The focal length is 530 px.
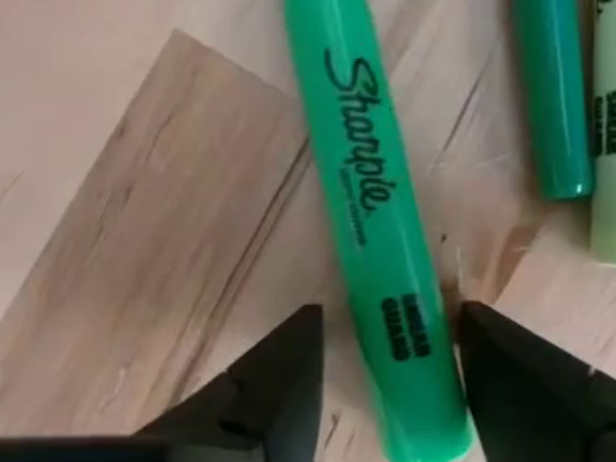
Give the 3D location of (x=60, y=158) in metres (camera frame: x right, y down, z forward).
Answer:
(-0.050, -0.015, 0.112)

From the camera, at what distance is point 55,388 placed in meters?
0.112

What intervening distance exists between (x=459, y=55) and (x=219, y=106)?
0.050m

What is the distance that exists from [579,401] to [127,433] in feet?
0.289

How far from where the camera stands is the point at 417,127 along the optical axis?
10.7cm

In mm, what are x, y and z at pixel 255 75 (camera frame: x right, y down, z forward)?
(-11, -32, 109)

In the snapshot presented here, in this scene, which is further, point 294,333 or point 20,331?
point 20,331

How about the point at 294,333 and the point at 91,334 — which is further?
the point at 91,334

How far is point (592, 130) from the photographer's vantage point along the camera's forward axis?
0.100 metres

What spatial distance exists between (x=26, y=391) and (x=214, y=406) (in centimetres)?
6.7

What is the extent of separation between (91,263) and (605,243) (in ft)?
0.338

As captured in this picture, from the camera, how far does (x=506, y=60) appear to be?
0.347ft

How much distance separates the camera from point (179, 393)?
11.0 cm

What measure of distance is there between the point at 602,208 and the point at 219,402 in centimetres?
7.9

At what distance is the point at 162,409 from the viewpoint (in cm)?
11.1

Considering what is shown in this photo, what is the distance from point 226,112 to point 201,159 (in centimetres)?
1.1

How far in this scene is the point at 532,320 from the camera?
106mm

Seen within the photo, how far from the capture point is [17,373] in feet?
0.369

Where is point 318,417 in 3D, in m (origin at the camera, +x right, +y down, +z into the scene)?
(0.002, 0.033, 0.094)

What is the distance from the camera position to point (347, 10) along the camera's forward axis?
0.313 ft
